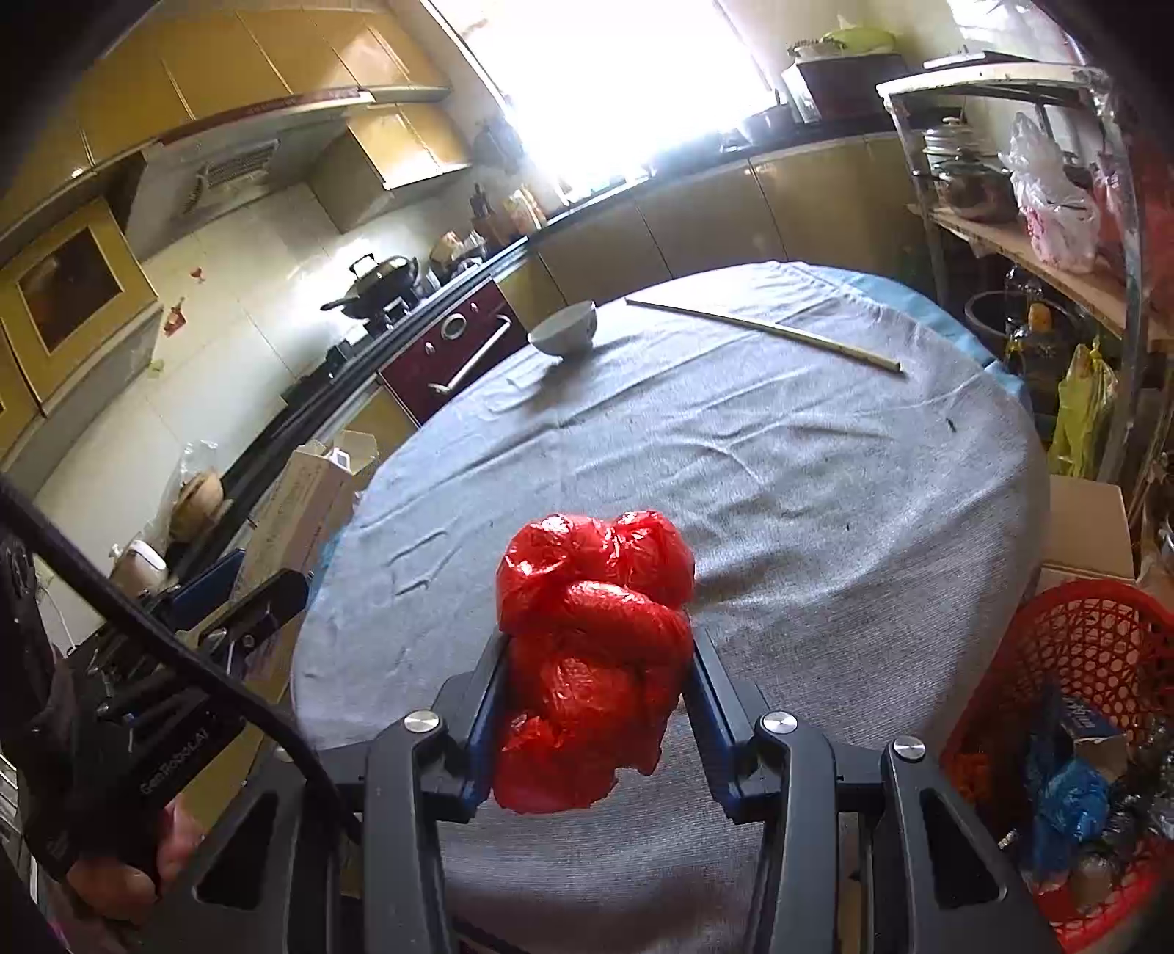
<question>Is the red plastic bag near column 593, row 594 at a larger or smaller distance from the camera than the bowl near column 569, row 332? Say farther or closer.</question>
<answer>Closer</answer>
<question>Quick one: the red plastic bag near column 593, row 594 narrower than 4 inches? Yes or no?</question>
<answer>Yes</answer>
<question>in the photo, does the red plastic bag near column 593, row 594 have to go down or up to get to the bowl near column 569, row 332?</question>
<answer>Up</answer>
